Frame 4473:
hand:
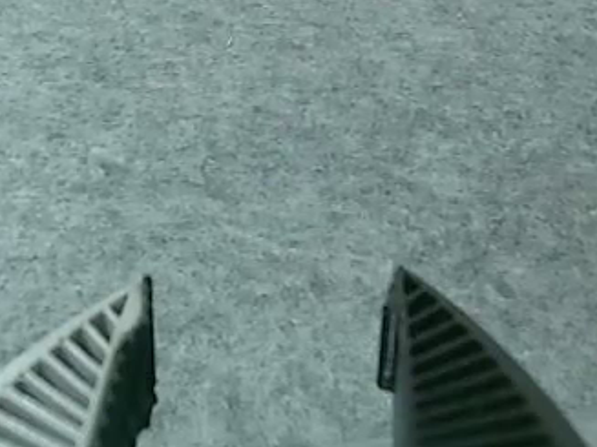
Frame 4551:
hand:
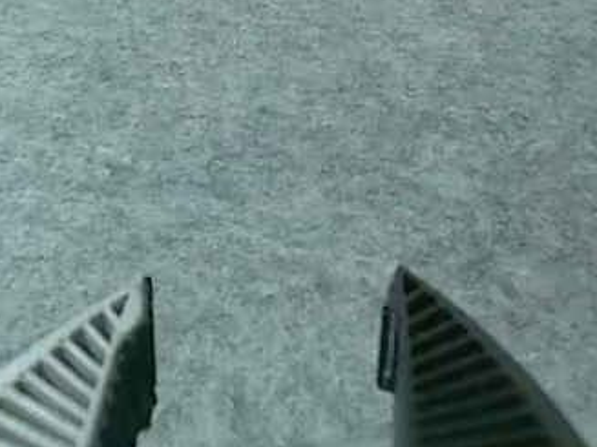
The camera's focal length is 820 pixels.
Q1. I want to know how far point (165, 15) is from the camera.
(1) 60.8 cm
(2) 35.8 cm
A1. 2

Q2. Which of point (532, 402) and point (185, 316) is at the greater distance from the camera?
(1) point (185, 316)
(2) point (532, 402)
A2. 1

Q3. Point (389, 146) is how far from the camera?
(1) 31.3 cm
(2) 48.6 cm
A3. 1

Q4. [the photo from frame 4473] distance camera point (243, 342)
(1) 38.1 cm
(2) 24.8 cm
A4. 2

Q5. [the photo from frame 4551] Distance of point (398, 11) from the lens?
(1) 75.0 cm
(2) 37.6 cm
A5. 2

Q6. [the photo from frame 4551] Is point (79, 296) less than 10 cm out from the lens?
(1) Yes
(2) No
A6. 2

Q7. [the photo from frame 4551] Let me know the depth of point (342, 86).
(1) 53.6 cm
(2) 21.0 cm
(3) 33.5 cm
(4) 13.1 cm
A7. 3

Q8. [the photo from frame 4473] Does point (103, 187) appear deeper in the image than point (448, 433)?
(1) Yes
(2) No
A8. 1

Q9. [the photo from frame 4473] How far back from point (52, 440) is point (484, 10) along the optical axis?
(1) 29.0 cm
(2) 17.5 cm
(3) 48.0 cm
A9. 1

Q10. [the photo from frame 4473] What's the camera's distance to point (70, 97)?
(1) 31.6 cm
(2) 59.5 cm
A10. 1

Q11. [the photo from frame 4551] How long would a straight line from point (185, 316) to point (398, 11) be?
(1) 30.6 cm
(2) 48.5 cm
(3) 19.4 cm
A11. 3

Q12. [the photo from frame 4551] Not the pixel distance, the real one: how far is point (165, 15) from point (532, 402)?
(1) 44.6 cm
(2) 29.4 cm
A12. 2

